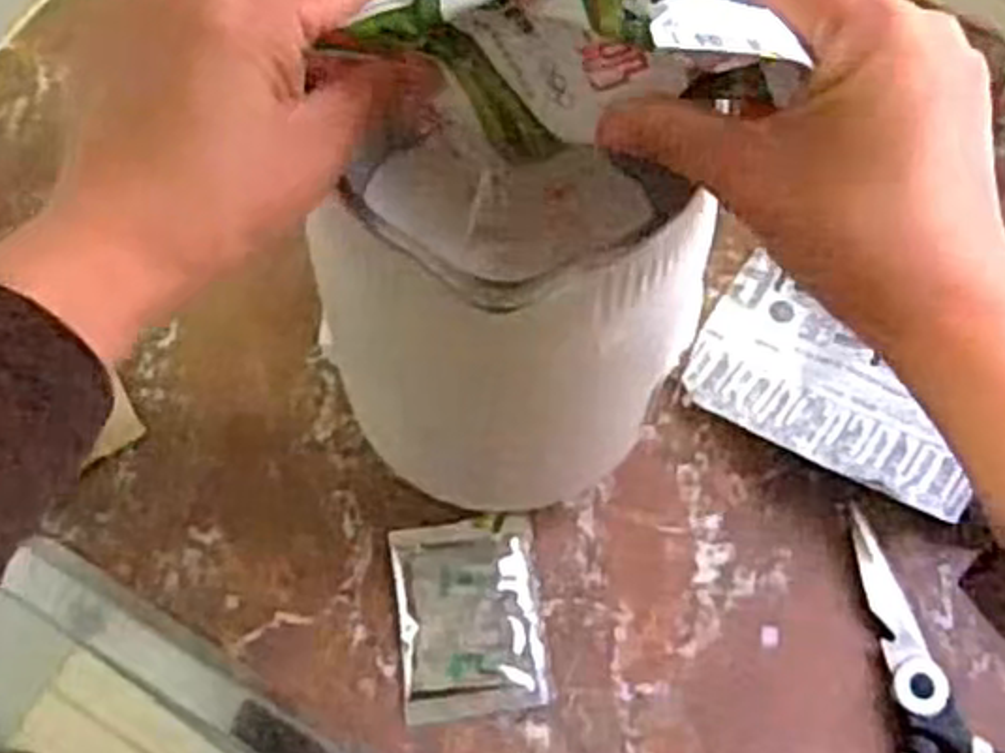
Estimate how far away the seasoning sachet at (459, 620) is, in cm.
58.4
